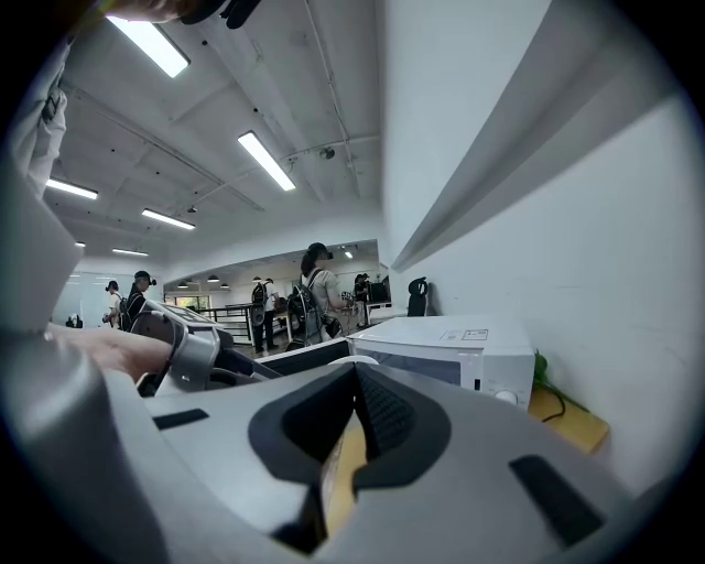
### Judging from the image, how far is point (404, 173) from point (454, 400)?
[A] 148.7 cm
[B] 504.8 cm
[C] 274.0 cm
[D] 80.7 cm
[A] 148.7 cm

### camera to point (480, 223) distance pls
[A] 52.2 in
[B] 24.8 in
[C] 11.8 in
[B] 24.8 in

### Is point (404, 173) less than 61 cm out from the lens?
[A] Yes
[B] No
[B] No

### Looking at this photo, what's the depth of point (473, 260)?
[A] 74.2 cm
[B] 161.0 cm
[A] 74.2 cm

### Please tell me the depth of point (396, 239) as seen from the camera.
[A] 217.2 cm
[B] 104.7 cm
[A] 217.2 cm

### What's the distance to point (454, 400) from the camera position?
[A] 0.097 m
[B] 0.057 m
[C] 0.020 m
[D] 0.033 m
[B] 0.057 m

